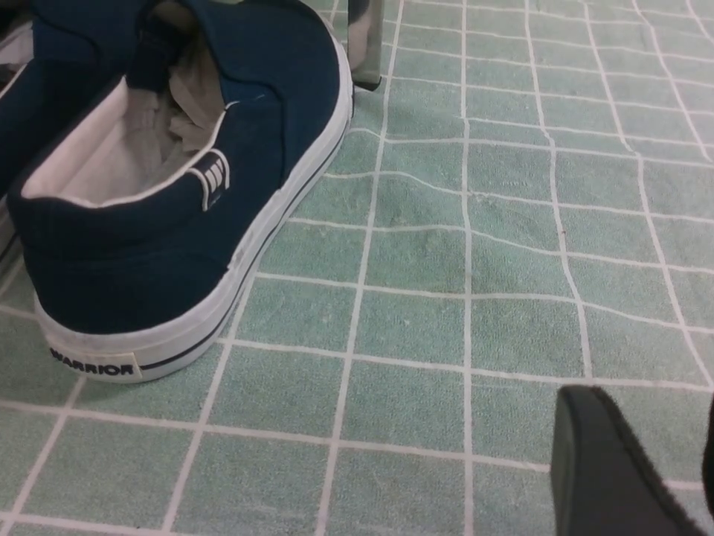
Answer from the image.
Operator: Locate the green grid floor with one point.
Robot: (493, 260)
